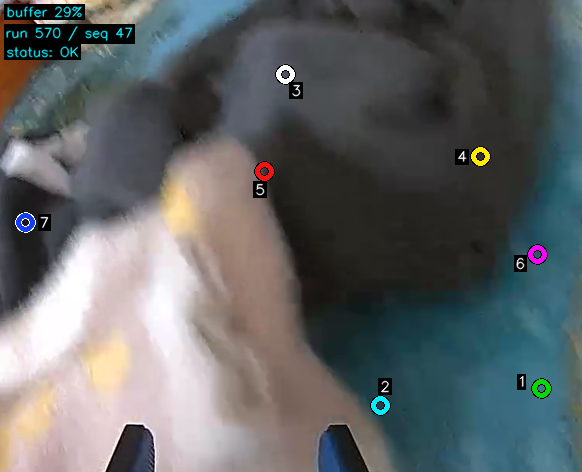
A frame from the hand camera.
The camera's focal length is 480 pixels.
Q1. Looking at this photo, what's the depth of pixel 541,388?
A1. 16.2 cm

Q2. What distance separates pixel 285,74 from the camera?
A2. 22.4 cm

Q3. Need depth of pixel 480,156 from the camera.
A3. 18.2 cm

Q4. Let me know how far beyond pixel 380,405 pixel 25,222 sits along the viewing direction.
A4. 13.0 cm

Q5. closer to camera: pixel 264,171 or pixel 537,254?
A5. pixel 537,254

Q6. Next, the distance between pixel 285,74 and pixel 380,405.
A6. 15.9 cm

